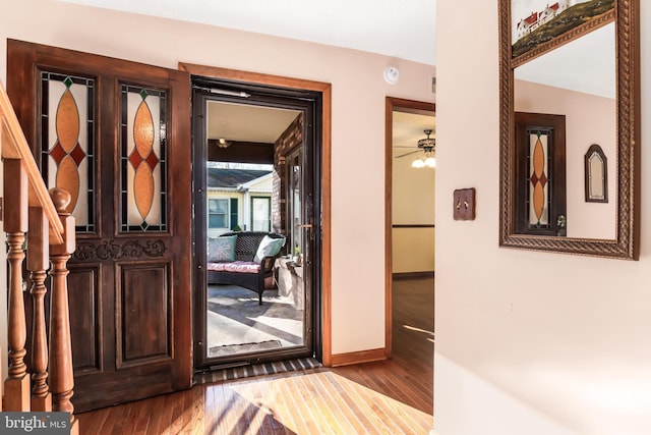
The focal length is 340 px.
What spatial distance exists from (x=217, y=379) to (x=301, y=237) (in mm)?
1245

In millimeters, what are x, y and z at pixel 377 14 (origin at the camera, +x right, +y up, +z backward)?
(350, 1354, -2262)

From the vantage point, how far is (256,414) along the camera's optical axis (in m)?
2.01

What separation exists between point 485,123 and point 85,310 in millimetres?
2363

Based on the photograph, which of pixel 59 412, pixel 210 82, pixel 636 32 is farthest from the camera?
pixel 210 82

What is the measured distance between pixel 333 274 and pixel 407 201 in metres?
3.99

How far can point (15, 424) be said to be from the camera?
97cm

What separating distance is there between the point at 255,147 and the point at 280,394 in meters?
2.75

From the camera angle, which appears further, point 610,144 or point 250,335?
point 250,335

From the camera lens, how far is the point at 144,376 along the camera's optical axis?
214 cm

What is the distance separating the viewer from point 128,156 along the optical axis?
2156 mm

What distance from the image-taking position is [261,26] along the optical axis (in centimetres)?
242

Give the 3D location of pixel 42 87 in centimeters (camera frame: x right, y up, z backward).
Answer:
(-162, 75, -194)

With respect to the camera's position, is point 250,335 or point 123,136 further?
point 250,335

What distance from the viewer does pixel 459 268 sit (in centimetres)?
150

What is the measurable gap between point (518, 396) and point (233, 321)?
9.26 feet

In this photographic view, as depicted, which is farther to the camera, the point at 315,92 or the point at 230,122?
the point at 230,122

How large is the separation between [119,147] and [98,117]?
0.65ft

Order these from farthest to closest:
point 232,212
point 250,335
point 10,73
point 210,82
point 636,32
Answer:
point 232,212, point 250,335, point 210,82, point 10,73, point 636,32

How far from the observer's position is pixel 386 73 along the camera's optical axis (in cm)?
282

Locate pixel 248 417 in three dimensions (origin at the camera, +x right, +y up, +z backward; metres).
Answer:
(-0.45, -1.17, -1.98)

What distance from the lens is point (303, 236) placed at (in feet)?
9.46

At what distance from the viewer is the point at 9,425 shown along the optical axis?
3.15ft
